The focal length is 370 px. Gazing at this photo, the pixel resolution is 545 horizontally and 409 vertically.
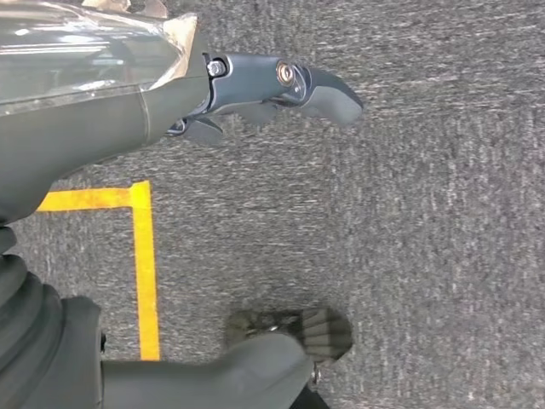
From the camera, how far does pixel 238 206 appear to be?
524 millimetres

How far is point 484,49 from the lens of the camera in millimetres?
456

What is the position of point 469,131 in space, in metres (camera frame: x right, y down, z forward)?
(0.249, -0.092, 0.463)

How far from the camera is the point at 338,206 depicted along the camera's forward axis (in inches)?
19.60

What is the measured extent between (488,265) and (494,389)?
0.161 meters

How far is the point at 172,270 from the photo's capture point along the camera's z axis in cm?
54.6

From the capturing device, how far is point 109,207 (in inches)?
22.06

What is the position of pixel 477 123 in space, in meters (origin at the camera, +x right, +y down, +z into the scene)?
(0.258, -0.101, 0.461)

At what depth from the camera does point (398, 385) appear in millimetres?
488

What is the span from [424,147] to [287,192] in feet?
0.616

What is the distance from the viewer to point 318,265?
50.5 cm

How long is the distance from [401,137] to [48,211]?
1.792 feet

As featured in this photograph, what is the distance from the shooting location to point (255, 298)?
0.523 m

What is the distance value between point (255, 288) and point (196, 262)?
0.316 ft

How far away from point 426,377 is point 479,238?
0.196 m

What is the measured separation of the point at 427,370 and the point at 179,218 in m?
0.401

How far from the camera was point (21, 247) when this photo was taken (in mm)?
593

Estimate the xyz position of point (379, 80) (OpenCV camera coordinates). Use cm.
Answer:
(14.0, -16.2, 48.1)
